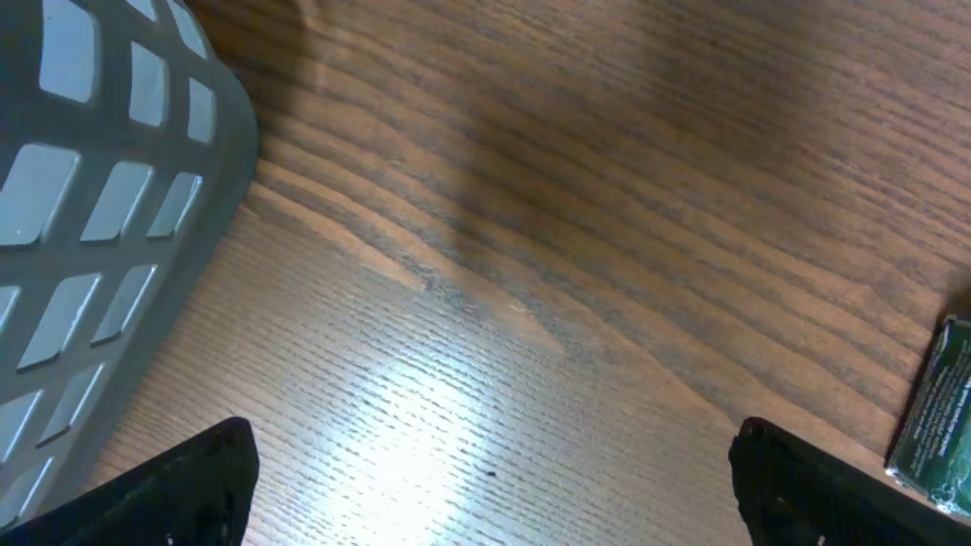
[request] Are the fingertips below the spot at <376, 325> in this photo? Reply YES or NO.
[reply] YES.
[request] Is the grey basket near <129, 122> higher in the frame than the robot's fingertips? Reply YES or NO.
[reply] YES.
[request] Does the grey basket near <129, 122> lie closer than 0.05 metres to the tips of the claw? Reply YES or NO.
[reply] NO.
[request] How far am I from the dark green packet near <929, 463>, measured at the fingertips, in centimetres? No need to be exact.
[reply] approx 18 centimetres
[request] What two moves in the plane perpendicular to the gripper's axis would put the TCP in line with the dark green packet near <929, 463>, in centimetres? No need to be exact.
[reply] 16 centimetres right, then 6 centimetres down.
